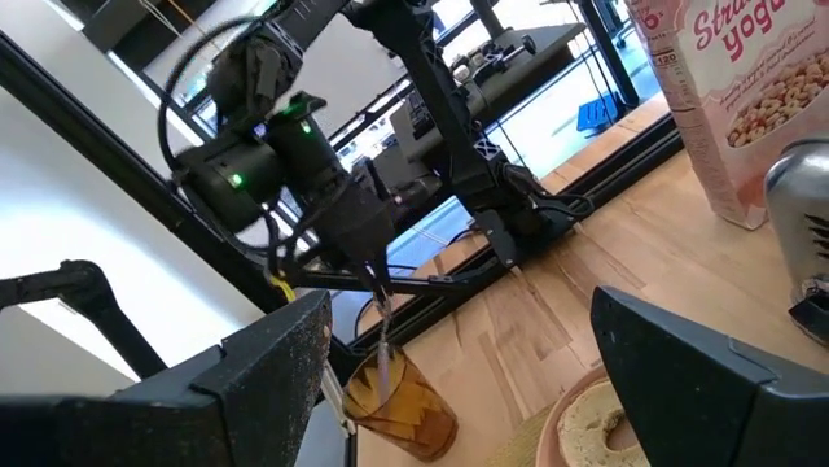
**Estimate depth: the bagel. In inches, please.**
14.3

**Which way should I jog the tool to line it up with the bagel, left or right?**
right

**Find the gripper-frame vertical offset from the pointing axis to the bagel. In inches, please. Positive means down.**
+8.7

